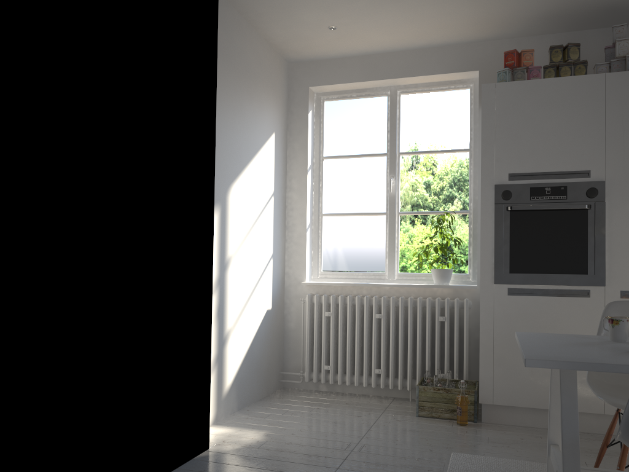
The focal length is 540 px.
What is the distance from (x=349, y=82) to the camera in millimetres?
4191

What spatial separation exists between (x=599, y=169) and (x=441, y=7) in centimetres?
138

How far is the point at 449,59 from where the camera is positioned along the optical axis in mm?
3955

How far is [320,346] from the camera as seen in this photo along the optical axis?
4.13m

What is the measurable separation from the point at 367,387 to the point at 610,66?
2.65 meters

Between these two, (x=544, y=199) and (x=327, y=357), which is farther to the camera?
(x=327, y=357)

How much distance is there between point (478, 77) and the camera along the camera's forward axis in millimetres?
4019

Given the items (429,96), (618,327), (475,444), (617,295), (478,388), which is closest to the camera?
(618,327)

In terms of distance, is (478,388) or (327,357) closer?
(478,388)

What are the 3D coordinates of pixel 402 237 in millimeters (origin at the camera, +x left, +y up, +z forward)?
(-1980, 444, 12224)

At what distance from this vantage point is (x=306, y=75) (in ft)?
14.1

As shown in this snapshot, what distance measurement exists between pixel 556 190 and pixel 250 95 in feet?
6.70

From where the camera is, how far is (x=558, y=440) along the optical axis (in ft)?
7.16

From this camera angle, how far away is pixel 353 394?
4.06 m

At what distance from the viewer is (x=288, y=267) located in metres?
4.30

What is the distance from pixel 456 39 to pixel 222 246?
222cm

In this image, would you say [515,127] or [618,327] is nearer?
[618,327]

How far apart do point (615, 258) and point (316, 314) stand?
78.6 inches

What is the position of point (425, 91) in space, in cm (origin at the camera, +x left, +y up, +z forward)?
(-85, 127, 418)

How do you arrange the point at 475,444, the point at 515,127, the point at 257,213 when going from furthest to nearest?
1. the point at 257,213
2. the point at 515,127
3. the point at 475,444

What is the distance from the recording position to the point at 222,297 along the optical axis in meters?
3.33

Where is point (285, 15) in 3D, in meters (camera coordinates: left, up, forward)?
(0.19, 1.57, 3.53)

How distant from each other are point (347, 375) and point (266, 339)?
644mm
